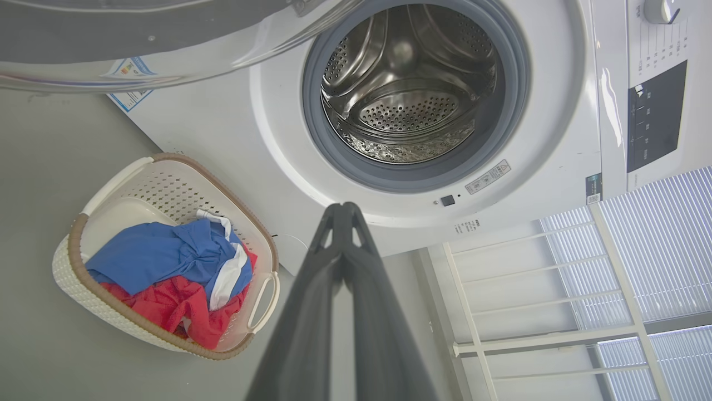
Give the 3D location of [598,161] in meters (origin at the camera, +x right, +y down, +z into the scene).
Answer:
(0.398, -0.053, 0.425)

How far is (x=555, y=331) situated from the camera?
1.773 m

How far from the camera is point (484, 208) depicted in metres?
0.518

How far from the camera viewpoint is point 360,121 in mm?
869

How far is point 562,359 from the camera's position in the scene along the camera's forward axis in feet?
5.550

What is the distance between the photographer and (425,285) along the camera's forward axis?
1902 mm

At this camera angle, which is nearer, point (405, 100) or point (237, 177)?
point (237, 177)

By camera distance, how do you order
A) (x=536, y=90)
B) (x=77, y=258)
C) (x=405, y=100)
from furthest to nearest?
(x=405, y=100), (x=536, y=90), (x=77, y=258)

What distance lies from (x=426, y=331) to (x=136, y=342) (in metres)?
1.568

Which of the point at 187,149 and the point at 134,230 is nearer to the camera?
the point at 134,230

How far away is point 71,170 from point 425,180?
603mm

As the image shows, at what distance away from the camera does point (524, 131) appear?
42.8cm

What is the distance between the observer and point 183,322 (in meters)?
0.409

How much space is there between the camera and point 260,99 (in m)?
0.456

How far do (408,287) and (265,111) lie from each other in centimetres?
140.7

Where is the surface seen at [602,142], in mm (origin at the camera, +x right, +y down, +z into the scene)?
(388, -80, 406)

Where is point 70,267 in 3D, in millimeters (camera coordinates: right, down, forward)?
(-324, 84, 296)

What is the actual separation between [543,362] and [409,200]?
198.7 cm

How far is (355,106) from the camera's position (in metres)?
0.860

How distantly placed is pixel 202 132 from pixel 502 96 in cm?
51.1

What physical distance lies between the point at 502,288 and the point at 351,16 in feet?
7.107

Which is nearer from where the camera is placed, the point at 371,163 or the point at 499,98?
the point at 499,98

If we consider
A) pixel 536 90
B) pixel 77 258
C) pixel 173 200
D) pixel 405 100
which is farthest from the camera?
pixel 405 100
